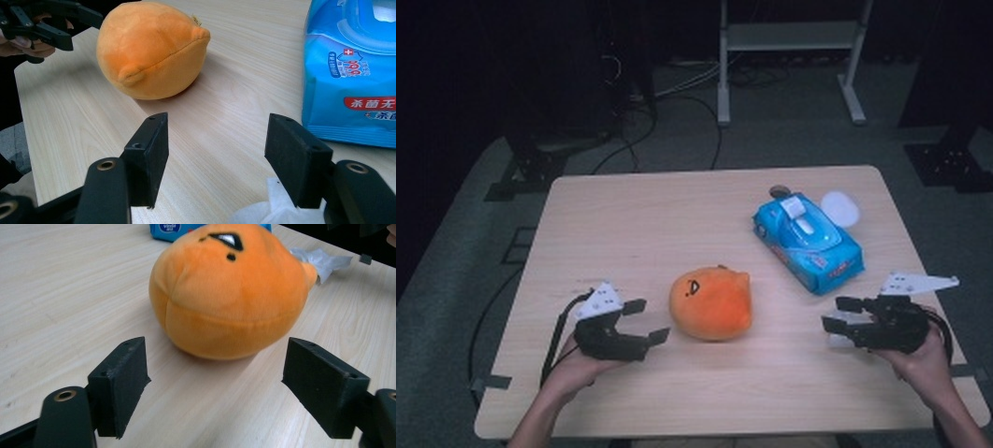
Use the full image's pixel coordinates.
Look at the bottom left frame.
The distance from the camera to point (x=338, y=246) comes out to 50.4 centimeters.
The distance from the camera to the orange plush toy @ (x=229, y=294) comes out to 13.2 centimeters.
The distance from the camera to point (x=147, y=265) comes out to 29.0 centimeters.
